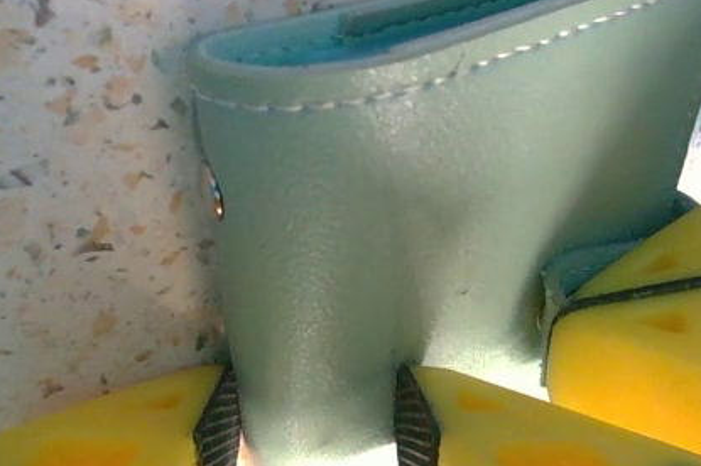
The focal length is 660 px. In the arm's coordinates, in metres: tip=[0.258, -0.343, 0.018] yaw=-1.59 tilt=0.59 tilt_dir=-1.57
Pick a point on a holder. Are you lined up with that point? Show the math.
Holder: pixel (445, 140)
Where the gripper would land: (317, 397)
Gap right in the image ≈ 0.010 m
Gap up in the image ≈ 0.041 m
Image right, in the arm's axes = (cos(yaw), sin(yaw)) = (cos(-1.59), sin(-1.59)) = (-0.019, -1.000)
Image up, in the arm's axes = (-sin(yaw), cos(yaw)) = (1.000, -0.019)
Move = gap right * image right + gap up * image up = 0.010 * (-0.019, -1.000) + 0.041 * (1.000, -0.019) = (0.041, -0.011) m
Goal = tip + move = (0.258, -0.343) + (0.041, -0.011) = (0.299, -0.354) m
Length of the move = sqrt(0.041^2 + (-0.011)^2) = 0.042 m
Lined up (within 0.02 m)? 0.042 >= 0.02, so no
